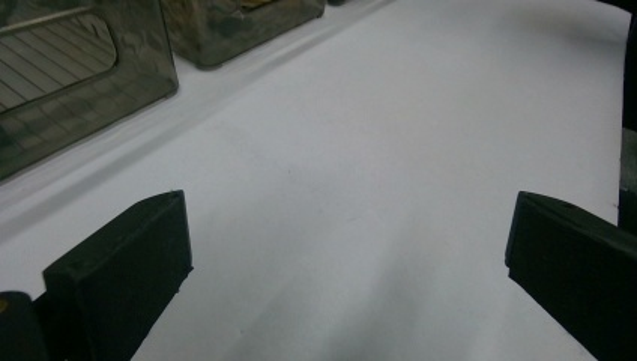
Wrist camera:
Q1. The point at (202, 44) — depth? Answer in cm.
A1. 21.6 centimeters

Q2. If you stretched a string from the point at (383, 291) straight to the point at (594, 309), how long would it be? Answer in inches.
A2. 3.2 inches

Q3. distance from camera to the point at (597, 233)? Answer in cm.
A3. 6.8 centimeters

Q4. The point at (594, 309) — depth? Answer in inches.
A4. 2.7 inches

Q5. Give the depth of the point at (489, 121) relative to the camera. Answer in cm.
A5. 23.1 centimeters

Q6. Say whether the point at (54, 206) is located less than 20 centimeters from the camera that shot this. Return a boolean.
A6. true

